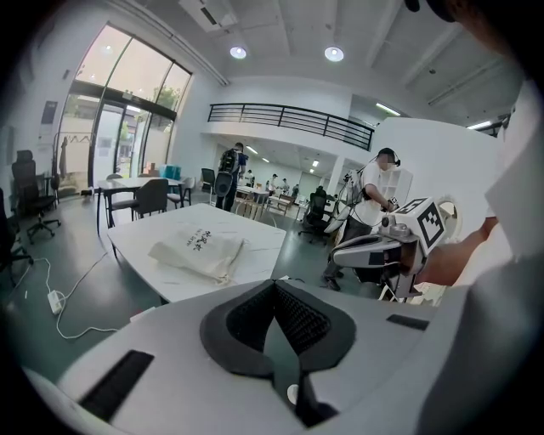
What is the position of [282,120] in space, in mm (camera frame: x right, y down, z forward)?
(334, -3341, 3803)

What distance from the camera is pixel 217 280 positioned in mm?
352

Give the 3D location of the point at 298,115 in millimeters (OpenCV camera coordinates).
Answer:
(880, -3481, 3658)

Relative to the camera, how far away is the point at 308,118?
363.0cm

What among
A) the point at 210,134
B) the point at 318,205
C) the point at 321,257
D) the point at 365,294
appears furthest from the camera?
the point at 210,134

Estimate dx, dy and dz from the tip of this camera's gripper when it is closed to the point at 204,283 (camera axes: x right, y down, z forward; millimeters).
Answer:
(-210, 143, 218)

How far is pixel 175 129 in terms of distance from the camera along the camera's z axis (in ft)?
10.853

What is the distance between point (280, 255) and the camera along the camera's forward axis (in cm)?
198.5

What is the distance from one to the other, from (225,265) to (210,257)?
0.060 m

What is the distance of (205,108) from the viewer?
12.897 feet

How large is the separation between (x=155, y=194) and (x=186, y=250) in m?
1.448

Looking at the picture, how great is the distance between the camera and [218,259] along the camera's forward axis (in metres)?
0.412

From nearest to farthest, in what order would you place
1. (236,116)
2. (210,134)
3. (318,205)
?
(318,205) < (236,116) < (210,134)

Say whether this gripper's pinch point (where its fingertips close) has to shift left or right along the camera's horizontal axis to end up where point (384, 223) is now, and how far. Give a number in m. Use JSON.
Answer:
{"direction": "right", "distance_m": 0.192}

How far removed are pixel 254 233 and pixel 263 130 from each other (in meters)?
4.487

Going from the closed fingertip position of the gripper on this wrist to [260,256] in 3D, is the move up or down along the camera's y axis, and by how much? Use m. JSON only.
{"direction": "down", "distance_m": 0.116}

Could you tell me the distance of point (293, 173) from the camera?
552.8 cm

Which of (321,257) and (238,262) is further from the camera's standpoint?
(321,257)

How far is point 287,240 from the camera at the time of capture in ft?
8.590

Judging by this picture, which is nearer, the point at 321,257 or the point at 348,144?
the point at 321,257

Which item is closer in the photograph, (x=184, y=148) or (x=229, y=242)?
(x=229, y=242)

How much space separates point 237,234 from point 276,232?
258 millimetres

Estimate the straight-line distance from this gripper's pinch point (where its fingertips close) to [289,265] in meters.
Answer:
1.819

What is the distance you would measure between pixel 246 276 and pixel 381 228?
0.398 metres

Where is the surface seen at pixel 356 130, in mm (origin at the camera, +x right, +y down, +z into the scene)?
(2817, -2926, 3389)

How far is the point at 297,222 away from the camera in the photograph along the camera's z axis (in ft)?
13.164

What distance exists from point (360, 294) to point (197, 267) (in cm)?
205.3
